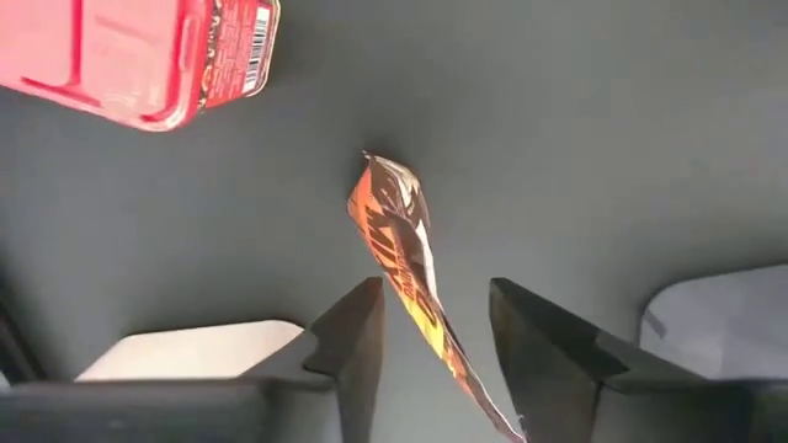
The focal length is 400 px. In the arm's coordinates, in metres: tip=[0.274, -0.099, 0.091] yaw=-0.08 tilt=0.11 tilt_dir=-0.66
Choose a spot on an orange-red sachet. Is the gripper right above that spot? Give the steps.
Orange-red sachet: at (413, 277)
Going straight down, the gripper lands at: (423, 261)
Offset right in the image ≈ -0.004 m
Offset up in the image ≈ -0.004 m
Image right, in the arm's axes = (cos(yaw), sin(yaw)) = (cos(-0.08), sin(-0.08)) = (0.997, -0.080)
Image up, in the arm's axes = (-sin(yaw), cos(yaw)) = (0.080, 0.997)
Move = offset right * image right + offset up * image up = -0.004 * (0.997, -0.080) + (-0.004) * (0.080, 0.997) = (-0.004, -0.004) m
Target = tip + move = (0.274, -0.099) + (-0.004, -0.004) = (0.270, -0.103) m
Length of the move = sqrt((-0.004)^2 + (-0.004)^2) = 0.006 m
Lined up (within 0.02 m)? 0.006 < 0.02, so yes
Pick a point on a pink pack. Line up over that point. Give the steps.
Pink pack: at (140, 55)
Going straight down, the gripper lands at: (423, 261)
Offset right in the image ≈ -0.071 m
Offset up in the image ≈ 0.059 m
Image right, in the arm's axes = (cos(yaw), sin(yaw)) = (cos(-0.08), sin(-0.08)) = (0.997, -0.080)
Image up, in the arm's axes = (-sin(yaw), cos(yaw)) = (0.080, 0.997)
Move = offset right * image right + offset up * image up = -0.071 * (0.997, -0.080) + 0.059 * (0.080, 0.997) = (-0.066, 0.065) m
Target = tip + move = (0.274, -0.099) + (-0.066, 0.065) = (0.208, -0.034) m
Length of the move = sqrt((-0.066)^2 + 0.065^2) = 0.093 m
Lined up before moving (within 0.02 m)? 0.093 >= 0.02, so no
